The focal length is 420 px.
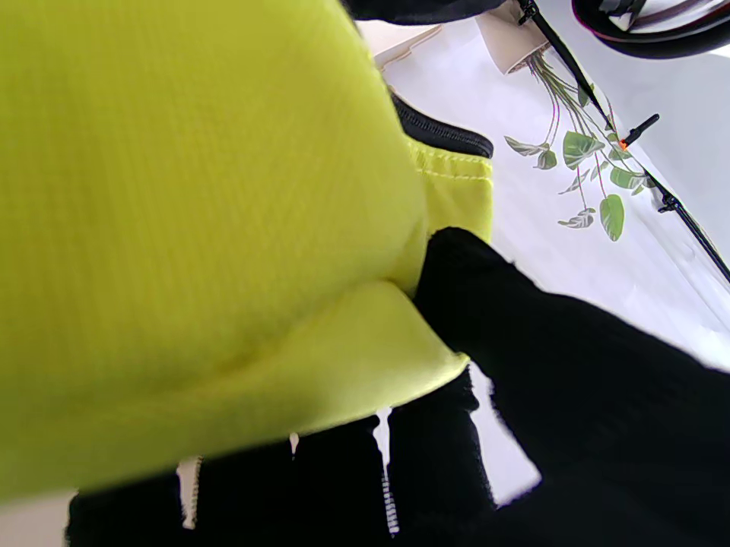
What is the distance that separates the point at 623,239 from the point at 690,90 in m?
0.325

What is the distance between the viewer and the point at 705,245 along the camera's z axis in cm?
93.9

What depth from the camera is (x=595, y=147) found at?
911 mm

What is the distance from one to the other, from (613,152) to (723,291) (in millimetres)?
392

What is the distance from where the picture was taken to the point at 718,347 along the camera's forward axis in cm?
83.8

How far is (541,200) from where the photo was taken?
0.803m

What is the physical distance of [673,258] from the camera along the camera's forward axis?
0.886 metres

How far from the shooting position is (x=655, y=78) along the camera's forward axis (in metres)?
0.857

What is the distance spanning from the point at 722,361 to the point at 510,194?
1.836 ft

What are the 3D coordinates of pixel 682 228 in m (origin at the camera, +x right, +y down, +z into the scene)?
(0.717, -0.102, 0.928)

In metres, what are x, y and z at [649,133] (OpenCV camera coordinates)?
(0.632, -0.311, 0.912)

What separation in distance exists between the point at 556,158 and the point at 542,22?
330mm

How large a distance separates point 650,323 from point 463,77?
0.608 m

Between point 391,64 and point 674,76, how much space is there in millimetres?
582

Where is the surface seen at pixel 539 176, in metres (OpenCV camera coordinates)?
(0.349, -0.194, 0.828)

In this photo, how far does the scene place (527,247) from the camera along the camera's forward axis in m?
0.741

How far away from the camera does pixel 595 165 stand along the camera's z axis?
895 millimetres

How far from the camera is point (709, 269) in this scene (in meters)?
0.915
